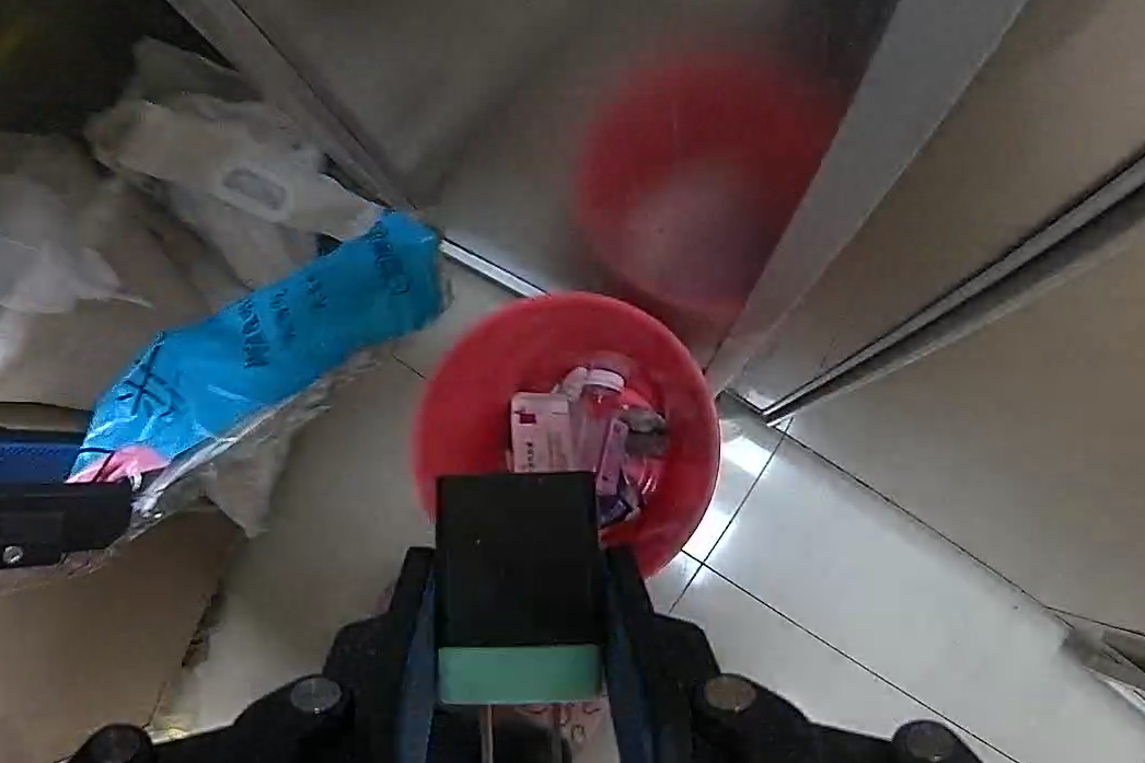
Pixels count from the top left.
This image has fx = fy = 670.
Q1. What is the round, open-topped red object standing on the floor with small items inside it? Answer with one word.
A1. Bucket

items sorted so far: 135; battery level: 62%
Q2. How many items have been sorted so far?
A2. 135 items

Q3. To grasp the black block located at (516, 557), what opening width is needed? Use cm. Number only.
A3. 2.6

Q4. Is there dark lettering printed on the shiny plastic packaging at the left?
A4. Yes, the packaging has dark lettering on it.

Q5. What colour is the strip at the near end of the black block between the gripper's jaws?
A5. The strip is green.

